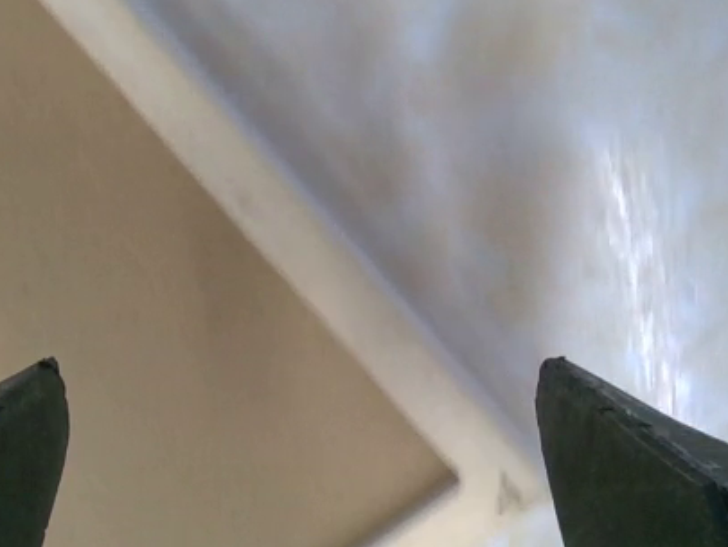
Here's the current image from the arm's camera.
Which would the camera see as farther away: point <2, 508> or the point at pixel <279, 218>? the point at pixel <279, 218>
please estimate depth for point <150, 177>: 20.9 cm
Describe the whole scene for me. A flat tan surface with a raised, paler cream rim fills the left side, with its corner near the bottom. To the right is a mottled grey and brown surface with a bright glare on it. Two dark gripper fingers poke in at the lower left and lower right, and the shot is quite blurry.
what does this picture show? A blurry close-up from a gripper camera of a tan panel or shallow tray-like object with a cream rim, next to a shiny mottled grey surface.
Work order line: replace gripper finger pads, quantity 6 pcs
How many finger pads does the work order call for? It calls for 6 pcs.
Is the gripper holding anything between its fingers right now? No, nothing is gripped.
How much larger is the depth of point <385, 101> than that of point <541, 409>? 4.8 cm
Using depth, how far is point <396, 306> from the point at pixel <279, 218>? 3.9 cm
